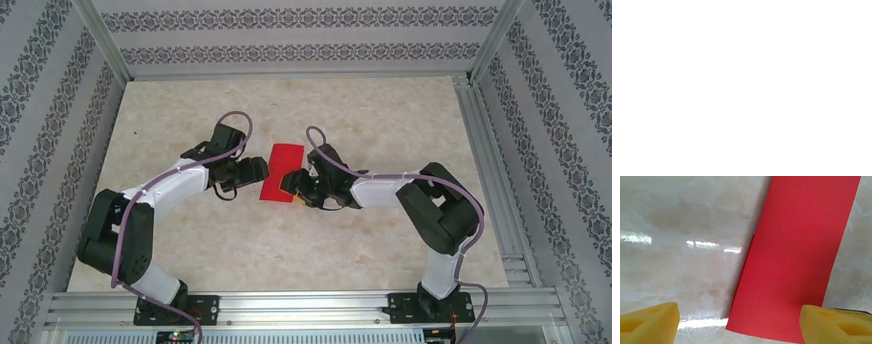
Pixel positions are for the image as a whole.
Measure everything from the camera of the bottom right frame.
Q: Forward distance along the gripper's axis, fingertips to the paper at (800, 246)?
A: approx. 9.3 cm
Q: how far sideways is the paper at (800, 246) from the tool tip
A: right: 6.5 cm
